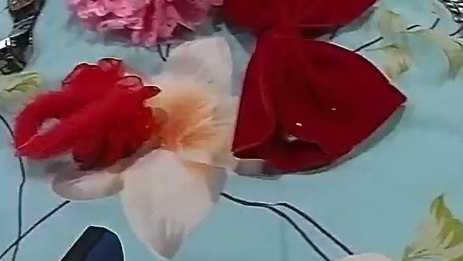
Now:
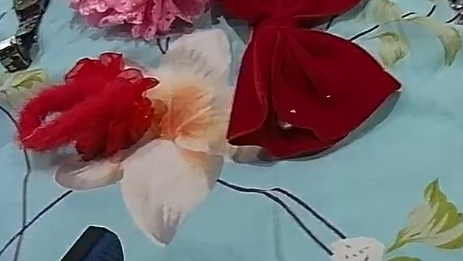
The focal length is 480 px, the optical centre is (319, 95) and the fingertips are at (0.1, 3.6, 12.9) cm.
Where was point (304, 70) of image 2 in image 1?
[309, 81]
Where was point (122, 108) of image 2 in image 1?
[123, 116]
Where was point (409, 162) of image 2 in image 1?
[415, 176]
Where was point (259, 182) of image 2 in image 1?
[264, 196]
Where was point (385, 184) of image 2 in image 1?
[391, 199]
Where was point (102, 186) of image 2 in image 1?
[101, 197]
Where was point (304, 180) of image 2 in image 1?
[309, 194]
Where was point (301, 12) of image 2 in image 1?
[305, 21]
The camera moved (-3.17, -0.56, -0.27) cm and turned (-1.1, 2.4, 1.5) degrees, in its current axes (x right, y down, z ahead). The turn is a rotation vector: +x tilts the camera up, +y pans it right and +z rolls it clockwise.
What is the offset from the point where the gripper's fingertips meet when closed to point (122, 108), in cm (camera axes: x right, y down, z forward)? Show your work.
Same point in image 1: (123, 116)
Lens distortion: too large to triangulate
Depth by eye ~ 19.5 cm
Right of the camera ~ -8.5 cm
Down from the camera ~ 0.6 cm
From the fingertips = (right, down, depth) - fingertips = (-8.5, 0.6, 19.5) - (0.1, 3.6, 12.9) = (-8.6, -3.0, 6.6) cm
Between the fingers? no
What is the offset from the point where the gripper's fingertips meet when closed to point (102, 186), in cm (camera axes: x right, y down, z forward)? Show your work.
Same point in image 1: (101, 197)
Lens distortion: too large to triangulate
Depth by eye ~ 18.1 cm
Right of the camera ~ -8.9 cm
Down from the camera ~ 3.8 cm
From the fingertips = (right, down, depth) - fingertips = (-8.9, 3.8, 18.1) - (0.1, 3.6, 12.9) = (-9.0, 0.2, 5.2) cm
Between the fingers? no
